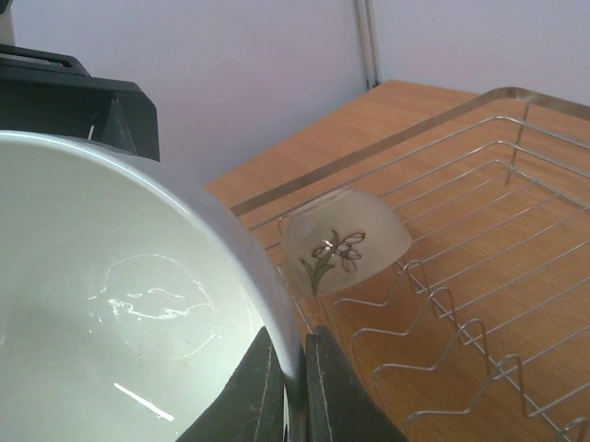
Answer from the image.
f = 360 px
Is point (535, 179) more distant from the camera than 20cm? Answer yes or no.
Yes
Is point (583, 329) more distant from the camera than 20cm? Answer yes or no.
Yes
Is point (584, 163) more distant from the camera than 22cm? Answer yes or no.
Yes
